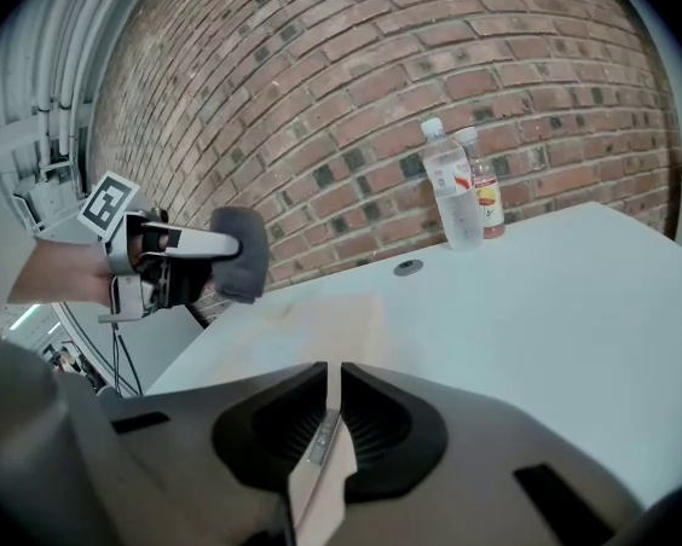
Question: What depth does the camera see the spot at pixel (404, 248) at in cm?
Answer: 41.6

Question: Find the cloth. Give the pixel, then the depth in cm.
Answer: (242, 267), 18.7cm

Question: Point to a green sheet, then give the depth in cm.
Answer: Not in the image.

